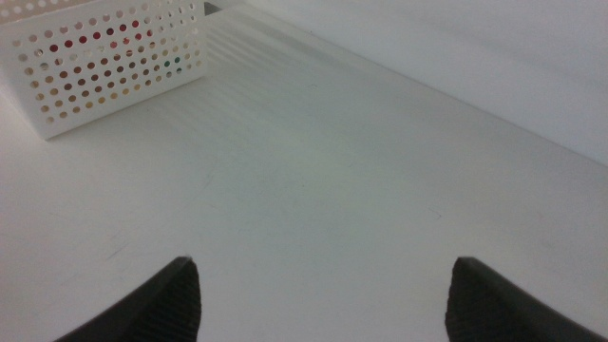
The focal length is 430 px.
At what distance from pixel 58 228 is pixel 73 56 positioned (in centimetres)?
19.8

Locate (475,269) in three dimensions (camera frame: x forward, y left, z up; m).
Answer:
(0.105, -0.042, -0.024)

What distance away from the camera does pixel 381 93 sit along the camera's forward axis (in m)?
0.628

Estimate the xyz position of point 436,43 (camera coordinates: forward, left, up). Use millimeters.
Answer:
(609, -187, 179)

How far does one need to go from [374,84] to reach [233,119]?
0.222 meters

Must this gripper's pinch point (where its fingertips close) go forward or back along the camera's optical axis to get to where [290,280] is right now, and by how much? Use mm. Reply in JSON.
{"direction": "forward", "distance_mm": 278}

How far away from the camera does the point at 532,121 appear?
0.564 m

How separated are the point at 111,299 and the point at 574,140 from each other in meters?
0.551

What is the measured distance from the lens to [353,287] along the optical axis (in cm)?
39.2

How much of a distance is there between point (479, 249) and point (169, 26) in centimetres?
45.9

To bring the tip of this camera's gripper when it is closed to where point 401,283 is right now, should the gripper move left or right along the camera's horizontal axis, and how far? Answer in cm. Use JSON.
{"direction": "right", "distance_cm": 8.3}

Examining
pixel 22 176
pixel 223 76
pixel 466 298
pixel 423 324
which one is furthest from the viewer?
pixel 223 76

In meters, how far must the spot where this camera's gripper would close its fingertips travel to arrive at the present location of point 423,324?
0.283

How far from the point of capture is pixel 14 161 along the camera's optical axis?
510 millimetres

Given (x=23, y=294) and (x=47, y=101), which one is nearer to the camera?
(x=23, y=294)

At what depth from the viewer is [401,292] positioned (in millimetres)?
389

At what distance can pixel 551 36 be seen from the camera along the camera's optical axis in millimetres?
500

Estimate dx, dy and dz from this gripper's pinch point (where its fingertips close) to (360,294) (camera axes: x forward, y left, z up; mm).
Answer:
(268, -44, -80)

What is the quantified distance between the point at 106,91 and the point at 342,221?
13.56 inches

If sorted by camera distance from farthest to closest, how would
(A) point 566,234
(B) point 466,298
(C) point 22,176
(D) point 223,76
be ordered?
(D) point 223,76
(C) point 22,176
(A) point 566,234
(B) point 466,298

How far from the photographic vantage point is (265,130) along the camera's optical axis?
22.03 inches

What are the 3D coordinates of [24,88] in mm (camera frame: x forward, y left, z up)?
(474, 308, 89)

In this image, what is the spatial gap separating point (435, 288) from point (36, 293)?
1.174ft

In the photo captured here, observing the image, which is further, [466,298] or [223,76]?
[223,76]

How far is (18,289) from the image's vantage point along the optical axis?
38.7 centimetres

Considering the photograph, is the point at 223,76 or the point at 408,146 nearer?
the point at 408,146

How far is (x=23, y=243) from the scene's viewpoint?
42.4cm
